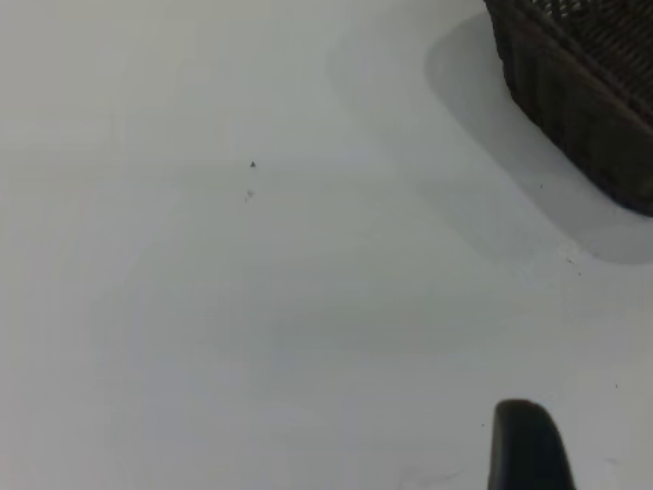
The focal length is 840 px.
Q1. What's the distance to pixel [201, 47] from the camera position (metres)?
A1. 0.555 m.

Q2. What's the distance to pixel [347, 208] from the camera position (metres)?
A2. 0.496 m.

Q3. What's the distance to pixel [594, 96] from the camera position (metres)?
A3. 0.411 m.

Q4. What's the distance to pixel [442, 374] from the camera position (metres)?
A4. 0.444 m.

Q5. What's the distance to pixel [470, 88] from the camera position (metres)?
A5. 0.537 m.

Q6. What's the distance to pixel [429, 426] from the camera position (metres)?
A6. 0.431 m.

